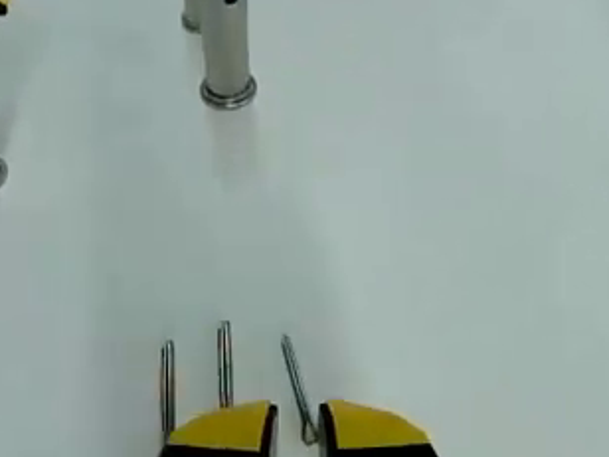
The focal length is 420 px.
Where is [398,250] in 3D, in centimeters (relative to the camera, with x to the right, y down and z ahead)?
(3.7, 0.9, 16.0)

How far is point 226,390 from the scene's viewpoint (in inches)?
5.11

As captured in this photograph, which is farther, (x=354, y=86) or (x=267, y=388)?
(x=354, y=86)

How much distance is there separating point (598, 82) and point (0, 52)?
1.338 feet

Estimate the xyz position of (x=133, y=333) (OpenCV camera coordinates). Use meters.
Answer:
(-0.060, 0.037, 0.135)

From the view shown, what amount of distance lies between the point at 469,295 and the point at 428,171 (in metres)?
0.058

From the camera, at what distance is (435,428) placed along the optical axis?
131mm

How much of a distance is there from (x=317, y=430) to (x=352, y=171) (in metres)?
0.104

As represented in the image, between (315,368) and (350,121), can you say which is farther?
(350,121)

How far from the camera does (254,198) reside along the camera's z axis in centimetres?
16.4

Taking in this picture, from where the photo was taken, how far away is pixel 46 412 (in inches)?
4.61

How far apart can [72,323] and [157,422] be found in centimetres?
4.8

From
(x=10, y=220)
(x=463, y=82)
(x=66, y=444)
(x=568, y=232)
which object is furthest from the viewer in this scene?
(x=463, y=82)

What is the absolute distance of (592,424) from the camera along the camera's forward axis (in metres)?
0.133

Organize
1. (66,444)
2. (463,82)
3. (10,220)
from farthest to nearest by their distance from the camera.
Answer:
(463,82) → (10,220) → (66,444)

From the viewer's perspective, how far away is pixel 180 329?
0.138m

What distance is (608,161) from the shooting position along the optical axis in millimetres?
201

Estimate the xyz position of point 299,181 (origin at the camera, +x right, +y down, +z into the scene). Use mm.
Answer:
(-2, -19, 170)

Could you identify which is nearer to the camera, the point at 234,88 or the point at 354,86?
the point at 234,88

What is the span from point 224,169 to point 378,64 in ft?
0.341

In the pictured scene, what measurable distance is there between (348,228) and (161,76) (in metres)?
0.120

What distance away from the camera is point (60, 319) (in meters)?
0.133

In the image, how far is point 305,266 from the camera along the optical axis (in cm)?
15.4
